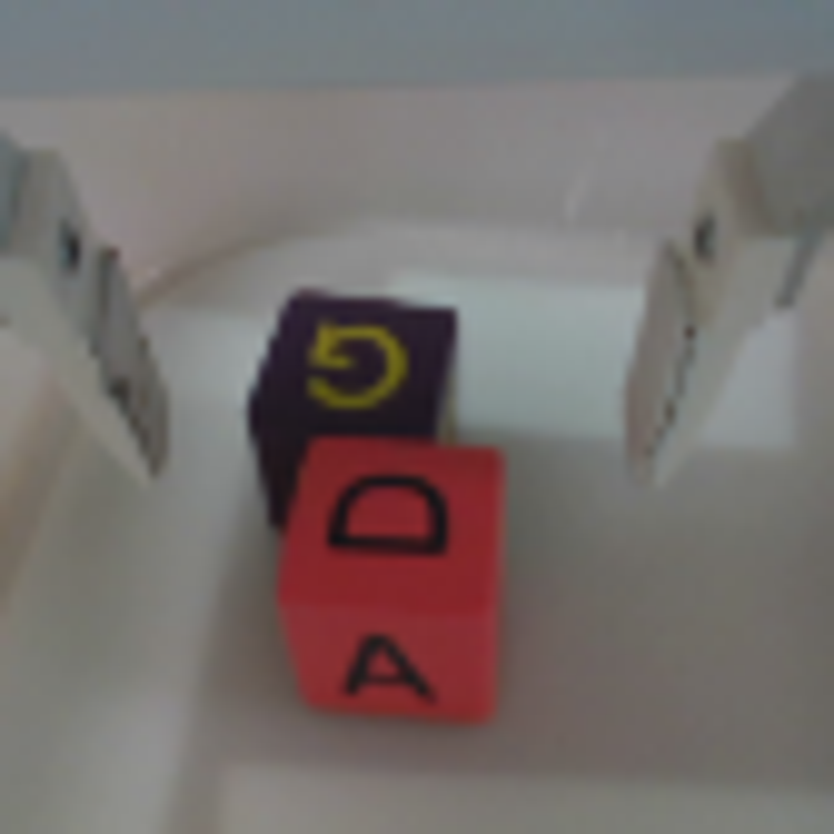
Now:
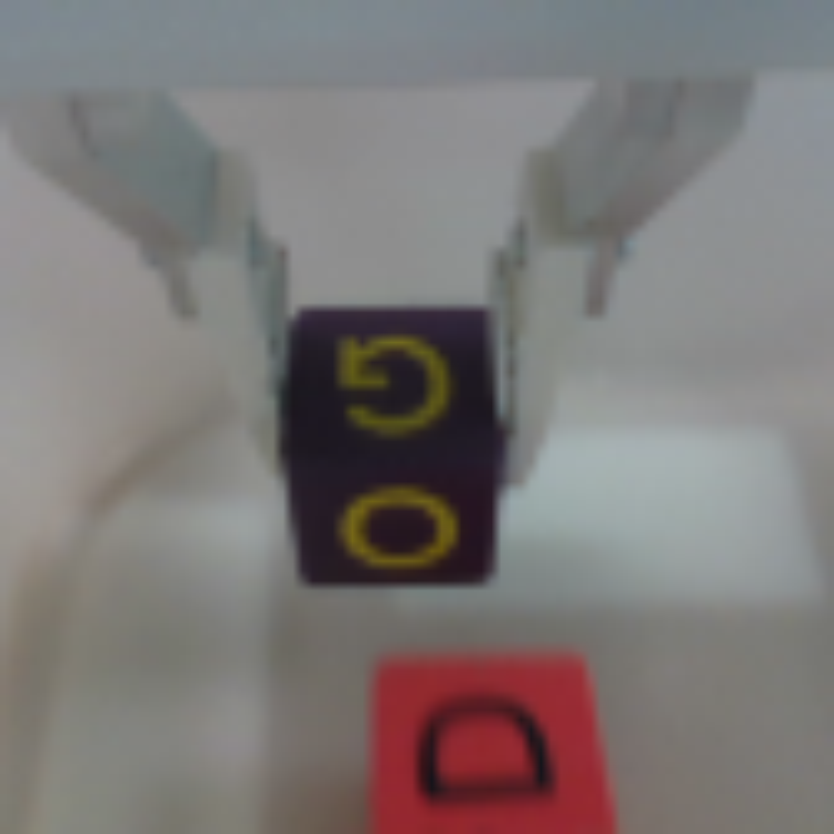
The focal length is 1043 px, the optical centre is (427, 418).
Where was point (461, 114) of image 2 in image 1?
out of view
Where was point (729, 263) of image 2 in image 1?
[756, 115]
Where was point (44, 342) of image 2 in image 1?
[79, 148]
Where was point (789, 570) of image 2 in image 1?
[770, 421]
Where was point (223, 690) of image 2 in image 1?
[215, 475]
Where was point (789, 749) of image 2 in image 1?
[729, 577]
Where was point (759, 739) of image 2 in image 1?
[702, 565]
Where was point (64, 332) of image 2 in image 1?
[97, 140]
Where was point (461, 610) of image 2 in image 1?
hidden
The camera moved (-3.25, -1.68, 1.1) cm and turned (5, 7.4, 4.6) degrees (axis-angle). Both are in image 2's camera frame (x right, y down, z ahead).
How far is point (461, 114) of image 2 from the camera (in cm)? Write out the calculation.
Same point in image 1: out of view, so can't triangulate
Estimated depth ≈ 22.6 cm
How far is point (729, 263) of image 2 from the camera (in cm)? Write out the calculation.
Same point in image 1: (756, 115)
Lens distortion: small
Without the rotation = (756, 115) rotated by (-5, -7.4, -4.6) degrees = (587, 200)
Shift in x = 587 - 729 = -142 px
Pixels from centre = 587 - 427 = 160 px
Depth = (focal length · move right - pixels from centre · move ahead) / shift = (1043 · (-3.25) - 160 · 1.1) / (-142) = (-3389.75 - 176) / (-142) = -3565.75 / (-142) = 25.1 cm
